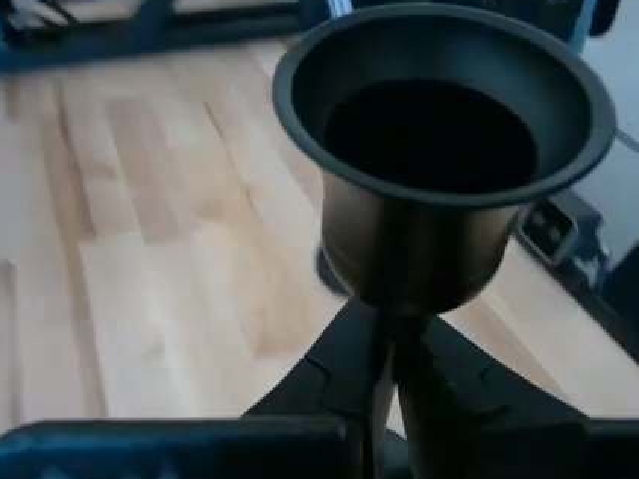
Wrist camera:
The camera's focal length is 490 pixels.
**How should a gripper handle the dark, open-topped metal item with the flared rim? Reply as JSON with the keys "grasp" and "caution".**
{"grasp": "close gently around the body below the rim", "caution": "keep it upright in case there is something inside"}

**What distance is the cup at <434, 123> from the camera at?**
The cup at <434, 123> sits about 8.8 cm away.

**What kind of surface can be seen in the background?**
It is a light wooden surface made of joined strips.

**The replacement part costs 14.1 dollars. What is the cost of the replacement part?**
The replacement part costs 14.1 dollars.

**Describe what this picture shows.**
A dark metal cup-like container with a flared rim is held up by a black gripper, with a blurry wooden surface and some dark equipment behind it.

